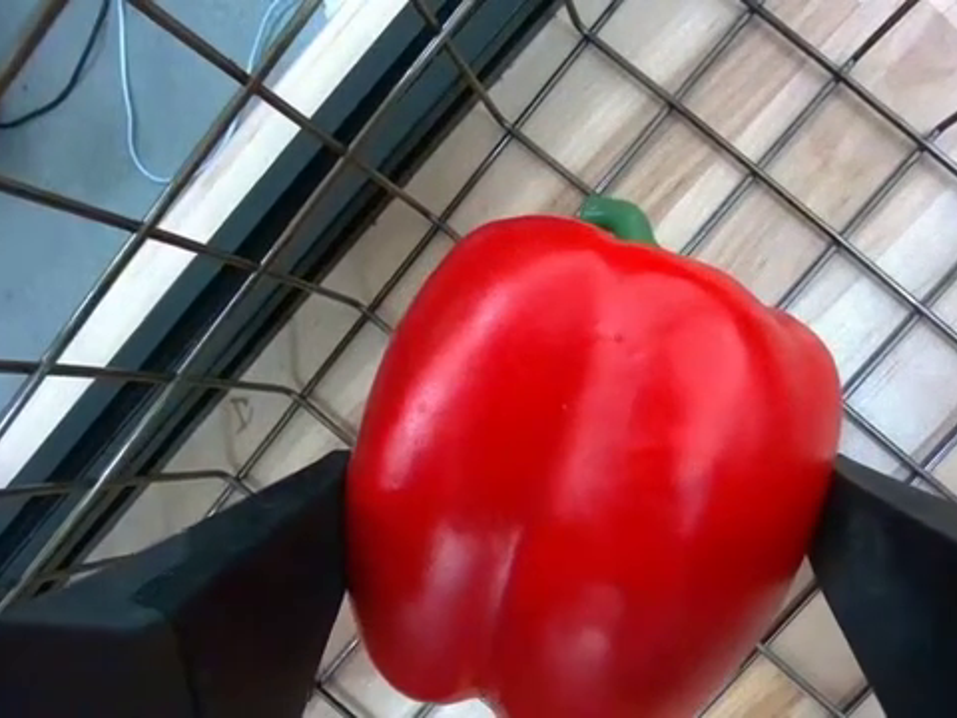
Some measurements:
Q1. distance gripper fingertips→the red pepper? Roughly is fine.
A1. 27 millimeters.

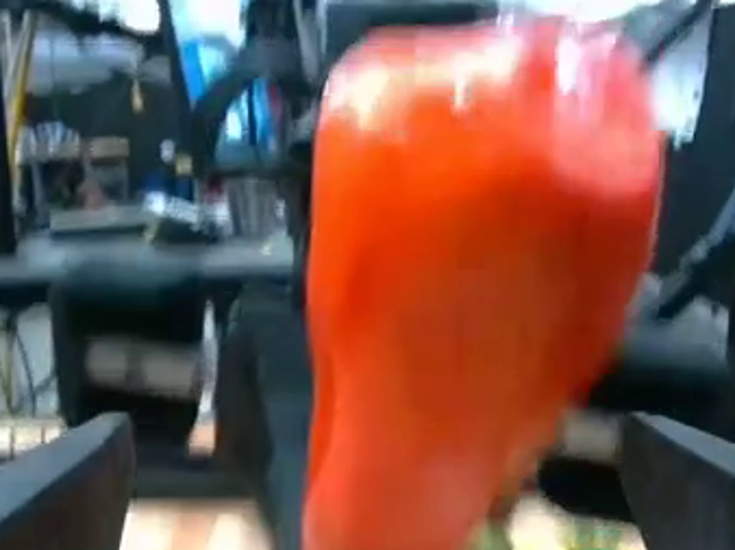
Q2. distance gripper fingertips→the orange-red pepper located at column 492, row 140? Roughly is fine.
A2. 57 millimeters.

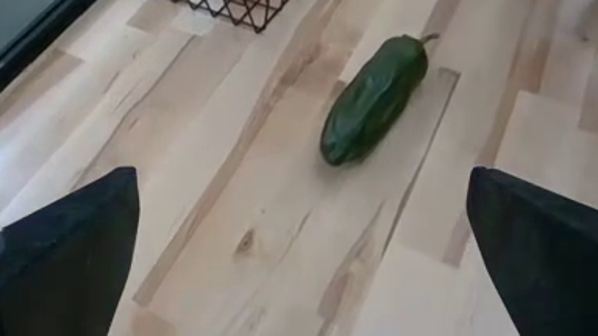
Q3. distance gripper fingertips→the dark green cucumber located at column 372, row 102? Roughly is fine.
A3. 260 millimeters.

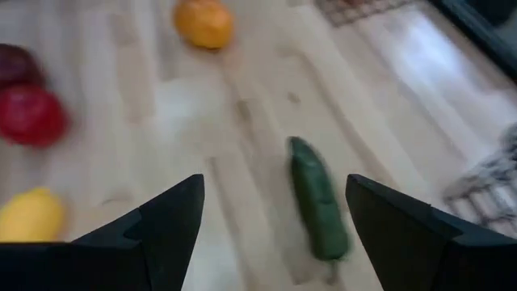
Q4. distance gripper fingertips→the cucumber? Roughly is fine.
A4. 146 millimeters.

